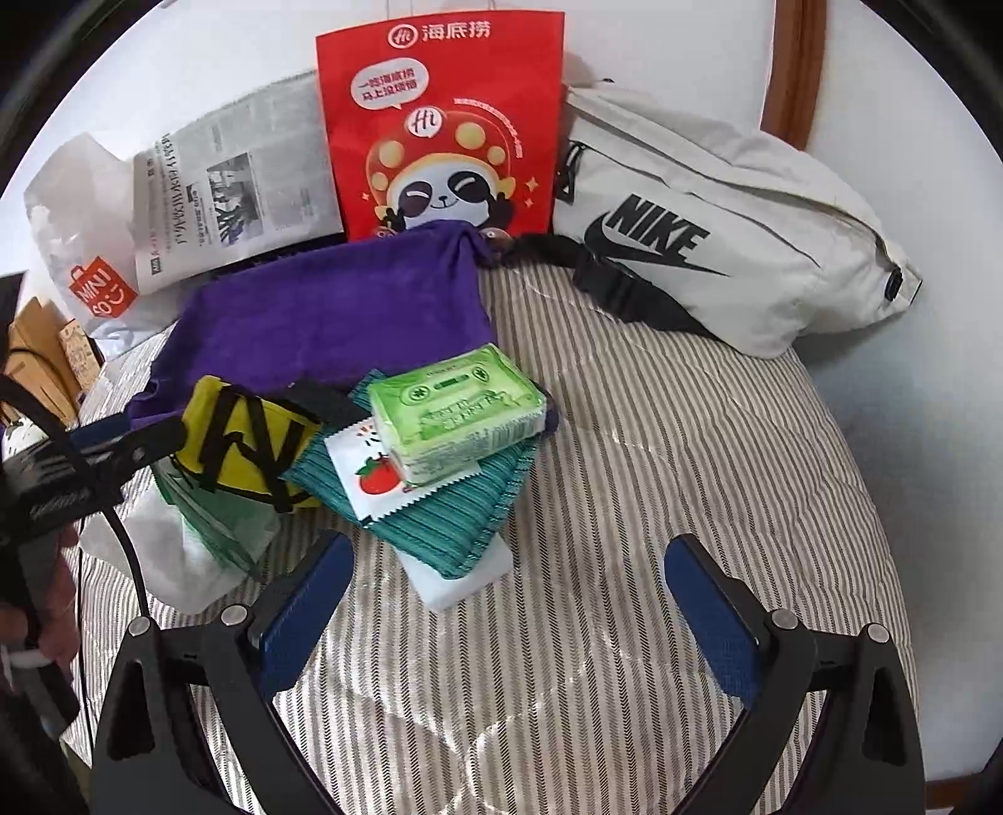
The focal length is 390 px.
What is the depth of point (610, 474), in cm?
23.9
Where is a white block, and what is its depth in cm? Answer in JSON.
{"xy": [443, 594], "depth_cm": 16.8}
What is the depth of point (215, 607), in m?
0.174
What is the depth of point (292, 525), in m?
0.215
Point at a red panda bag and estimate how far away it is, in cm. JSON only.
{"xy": [442, 126], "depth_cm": 27.9}
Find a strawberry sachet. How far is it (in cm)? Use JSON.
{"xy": [370, 471], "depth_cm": 17.4}
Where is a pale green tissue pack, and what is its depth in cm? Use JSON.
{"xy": [458, 414], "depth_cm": 16.7}
